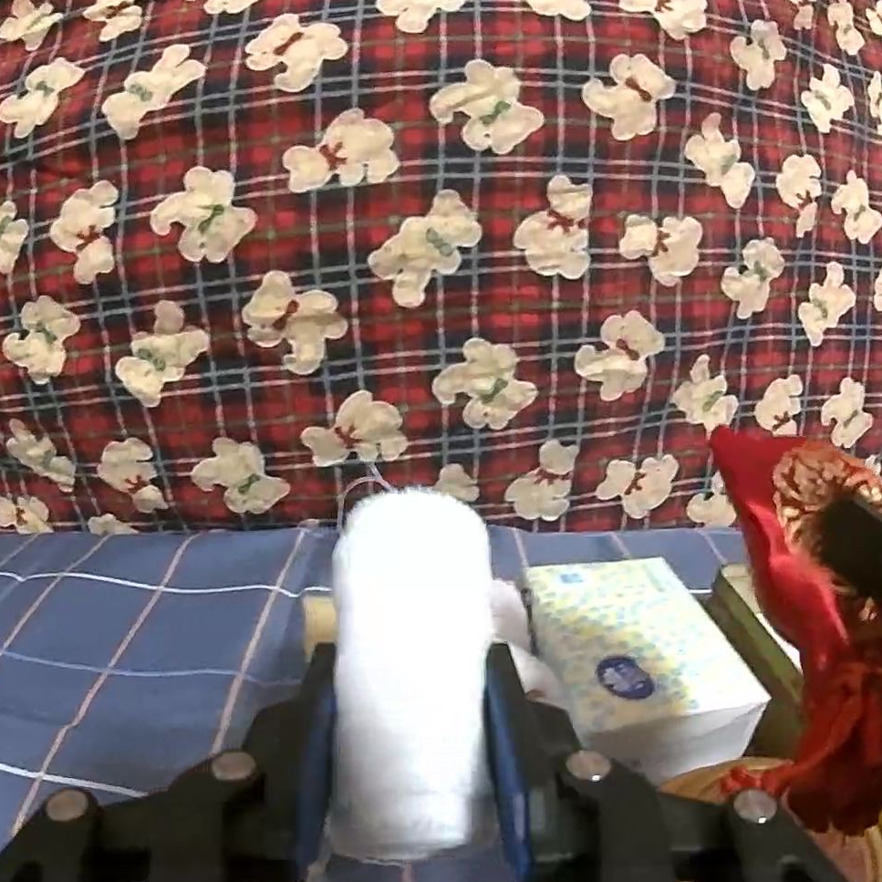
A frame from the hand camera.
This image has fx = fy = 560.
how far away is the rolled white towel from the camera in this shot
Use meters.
0.098 m.
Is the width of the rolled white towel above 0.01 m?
Yes
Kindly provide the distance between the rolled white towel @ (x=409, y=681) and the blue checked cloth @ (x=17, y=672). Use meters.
Roughly 0.306 m.
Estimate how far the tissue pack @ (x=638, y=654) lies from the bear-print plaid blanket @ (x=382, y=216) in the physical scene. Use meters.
That's roughly 0.308 m.
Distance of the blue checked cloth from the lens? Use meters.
I'd say 0.273 m.
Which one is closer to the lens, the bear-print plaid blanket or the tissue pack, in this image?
the tissue pack
